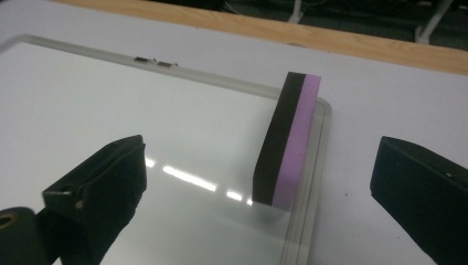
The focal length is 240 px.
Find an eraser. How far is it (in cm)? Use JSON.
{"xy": [287, 139], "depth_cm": 16.3}
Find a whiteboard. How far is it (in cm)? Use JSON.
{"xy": [137, 126], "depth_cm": 23.9}
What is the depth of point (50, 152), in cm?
22.3
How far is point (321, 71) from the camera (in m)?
0.30
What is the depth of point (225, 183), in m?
0.20
